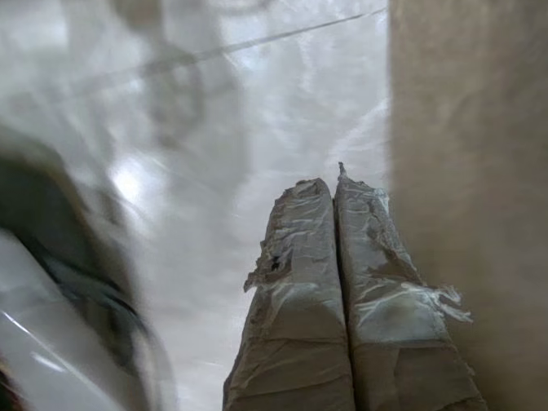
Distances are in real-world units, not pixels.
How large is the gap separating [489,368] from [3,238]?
2.143ft

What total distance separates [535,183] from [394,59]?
300mm

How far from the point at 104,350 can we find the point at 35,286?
11.3 cm

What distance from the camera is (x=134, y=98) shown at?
672mm

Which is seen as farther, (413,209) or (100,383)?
(413,209)

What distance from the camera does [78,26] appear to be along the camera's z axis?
0.603m

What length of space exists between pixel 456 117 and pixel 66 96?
47.3cm

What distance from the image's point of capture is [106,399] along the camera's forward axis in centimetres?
60.2

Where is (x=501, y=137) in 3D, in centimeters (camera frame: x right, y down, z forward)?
(24.2, -7.2, 54.9)

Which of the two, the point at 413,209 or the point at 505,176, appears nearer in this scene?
the point at 505,176

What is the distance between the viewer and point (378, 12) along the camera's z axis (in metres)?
0.706

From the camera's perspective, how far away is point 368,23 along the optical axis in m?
0.712

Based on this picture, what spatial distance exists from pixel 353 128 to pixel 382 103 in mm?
58

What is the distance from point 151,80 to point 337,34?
0.253 m

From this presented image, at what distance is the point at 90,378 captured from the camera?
0.577 m

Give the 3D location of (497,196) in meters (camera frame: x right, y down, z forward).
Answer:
(0.257, -0.010, 0.592)

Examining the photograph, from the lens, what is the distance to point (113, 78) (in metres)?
0.651

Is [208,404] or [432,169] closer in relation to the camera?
[432,169]

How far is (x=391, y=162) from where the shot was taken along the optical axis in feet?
2.882

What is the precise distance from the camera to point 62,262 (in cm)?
54.2

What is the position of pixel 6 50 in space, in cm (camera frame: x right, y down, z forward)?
(-30.0, -17.4, 59.7)
